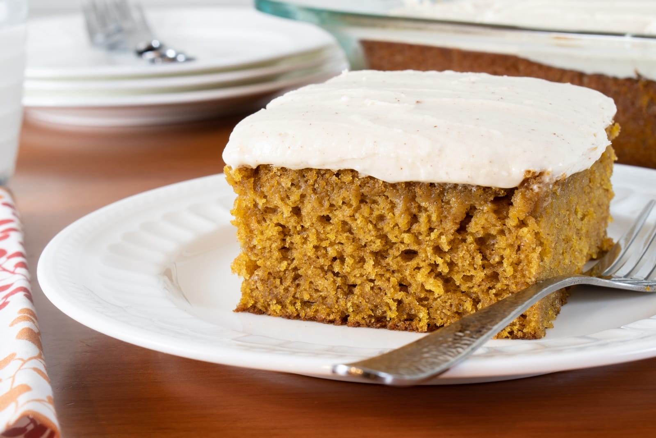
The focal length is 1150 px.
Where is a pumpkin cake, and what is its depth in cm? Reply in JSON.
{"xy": [420, 196], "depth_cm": 32.8}
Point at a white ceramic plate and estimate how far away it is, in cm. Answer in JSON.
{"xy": [165, 104], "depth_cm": 52.3}
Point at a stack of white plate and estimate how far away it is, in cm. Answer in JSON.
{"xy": [173, 88], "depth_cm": 51.5}
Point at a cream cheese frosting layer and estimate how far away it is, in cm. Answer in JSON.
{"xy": [430, 128], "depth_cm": 32.6}
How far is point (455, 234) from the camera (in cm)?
33.1
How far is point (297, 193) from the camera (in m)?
0.340
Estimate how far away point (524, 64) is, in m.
0.444
